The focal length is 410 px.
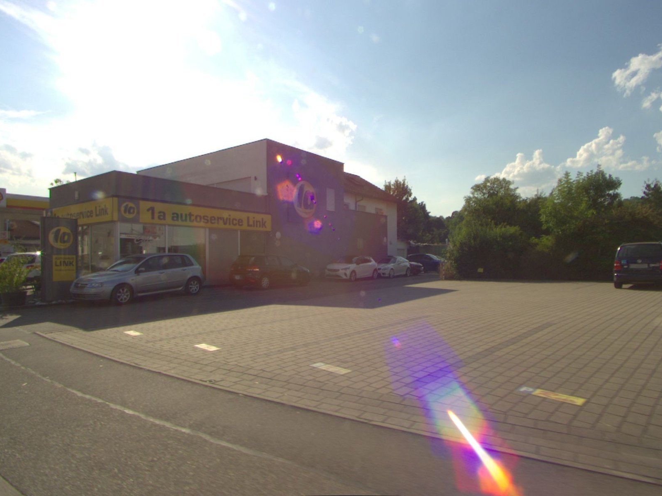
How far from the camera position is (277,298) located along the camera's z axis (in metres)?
14.2

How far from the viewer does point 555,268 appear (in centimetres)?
1970

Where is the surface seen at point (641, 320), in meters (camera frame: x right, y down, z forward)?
(6.02, 1.34, 7.57)

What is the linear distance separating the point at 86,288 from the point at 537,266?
19.4 m

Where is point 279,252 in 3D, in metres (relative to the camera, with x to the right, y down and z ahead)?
(-2.63, 0.23, 20.98)

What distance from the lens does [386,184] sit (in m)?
59.3

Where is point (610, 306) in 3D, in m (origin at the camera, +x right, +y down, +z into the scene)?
(7.01, 1.41, 9.87)

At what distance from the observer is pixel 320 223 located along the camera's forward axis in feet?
77.4

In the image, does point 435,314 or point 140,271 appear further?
point 140,271

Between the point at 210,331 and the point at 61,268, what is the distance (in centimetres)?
812

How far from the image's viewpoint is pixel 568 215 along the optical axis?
2056cm

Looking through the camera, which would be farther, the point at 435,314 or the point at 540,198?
the point at 540,198

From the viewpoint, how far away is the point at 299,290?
17.2m

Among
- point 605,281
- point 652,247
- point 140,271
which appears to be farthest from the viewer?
point 605,281

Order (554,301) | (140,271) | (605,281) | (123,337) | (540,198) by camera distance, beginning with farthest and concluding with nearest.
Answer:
(540,198), (605,281), (140,271), (554,301), (123,337)

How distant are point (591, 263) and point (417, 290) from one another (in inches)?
360

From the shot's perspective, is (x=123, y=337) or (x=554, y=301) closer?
(x=123, y=337)

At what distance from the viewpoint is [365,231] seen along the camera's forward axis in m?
27.5

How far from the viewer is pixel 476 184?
2932 cm

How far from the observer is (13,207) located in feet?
91.5

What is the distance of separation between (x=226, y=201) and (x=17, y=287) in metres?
8.22

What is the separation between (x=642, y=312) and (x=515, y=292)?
5.96 meters

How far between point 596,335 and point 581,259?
48.9 ft
